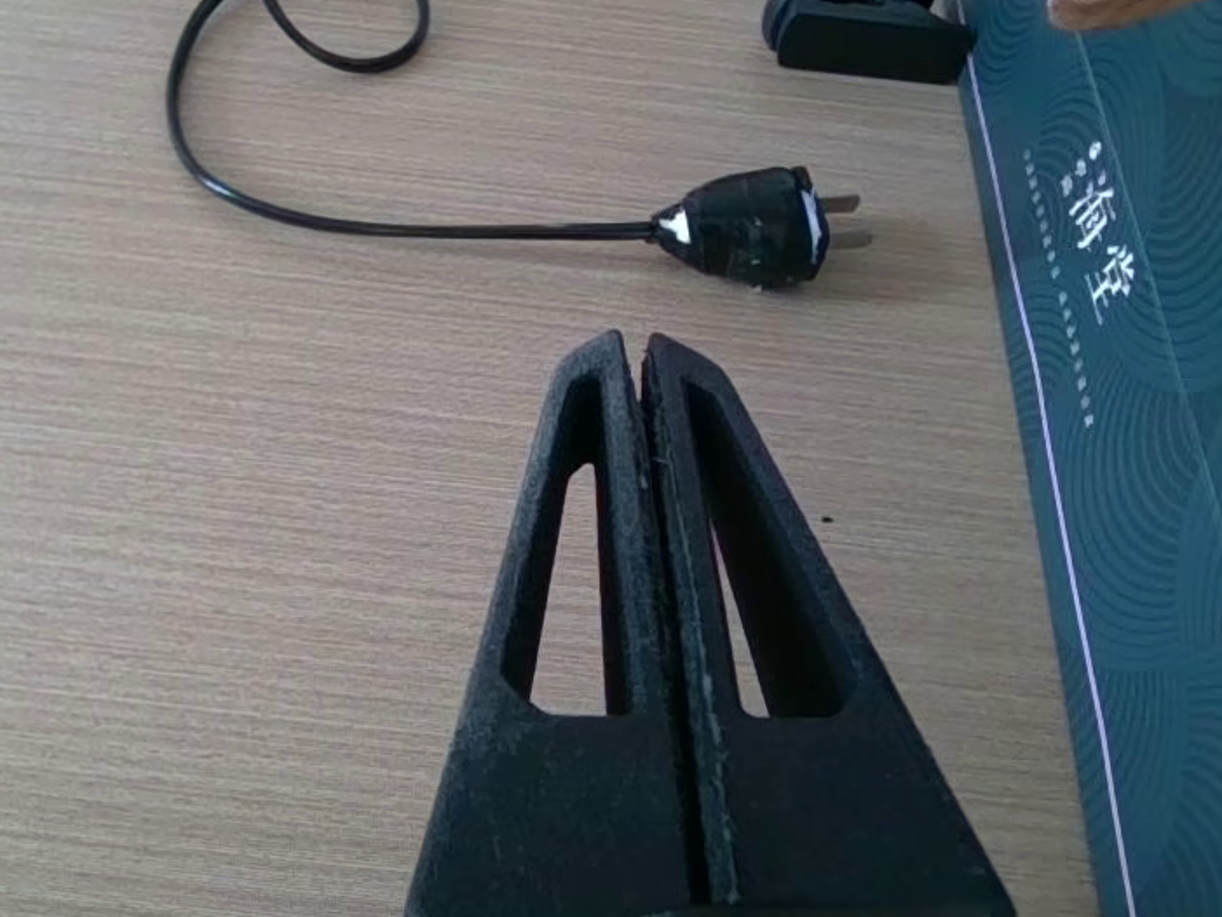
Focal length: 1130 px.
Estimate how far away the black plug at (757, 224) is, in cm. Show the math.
Real size ≈ 2.5 cm
Edges: (747, 174), (771, 286)
Apparent size = √((771 - 747)² + (286 - 174)²) = 115 px
Depth = focal length × real size / apparent size = 1130 × 2.5 / 115 = 24.6 cm
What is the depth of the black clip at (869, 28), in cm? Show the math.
Real size ≈ 5.2 cm
Edges: (764, 28), (968, 28)
Apparent size = 968 - 764 = 204 px
Depth = focal length × real size / apparent size = 1130 × 5.2 / 204 = 28.8 cm
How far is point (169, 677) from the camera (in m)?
0.21
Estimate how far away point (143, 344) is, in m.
0.24
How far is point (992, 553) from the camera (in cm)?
22.5
